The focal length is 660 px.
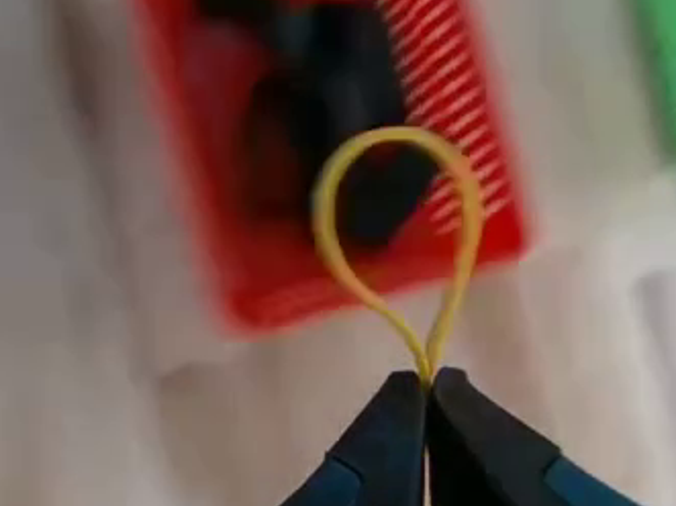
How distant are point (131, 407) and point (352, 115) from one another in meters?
0.136

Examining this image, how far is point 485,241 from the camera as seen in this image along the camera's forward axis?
24.1 centimetres

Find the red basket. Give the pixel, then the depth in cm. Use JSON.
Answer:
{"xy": [313, 103], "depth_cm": 24.4}

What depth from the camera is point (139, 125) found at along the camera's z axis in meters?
0.263

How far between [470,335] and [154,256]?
135mm

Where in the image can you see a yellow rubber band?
(397, 225)

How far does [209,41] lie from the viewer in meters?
0.270

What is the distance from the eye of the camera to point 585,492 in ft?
0.207

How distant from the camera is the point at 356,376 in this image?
0.270 metres

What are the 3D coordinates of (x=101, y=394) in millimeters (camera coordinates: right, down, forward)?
(-88, 53, 248)

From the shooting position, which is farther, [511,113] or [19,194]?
[511,113]

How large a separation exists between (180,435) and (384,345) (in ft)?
0.289

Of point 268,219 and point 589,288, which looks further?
point 589,288

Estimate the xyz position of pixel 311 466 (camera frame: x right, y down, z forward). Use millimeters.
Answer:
(-10, 85, 262)

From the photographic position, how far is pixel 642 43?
0.319 metres

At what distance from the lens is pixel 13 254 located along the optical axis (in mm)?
247

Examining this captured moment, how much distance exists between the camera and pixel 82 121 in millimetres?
258

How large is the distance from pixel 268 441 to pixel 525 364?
11.6 cm

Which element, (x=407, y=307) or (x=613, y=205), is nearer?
(x=407, y=307)
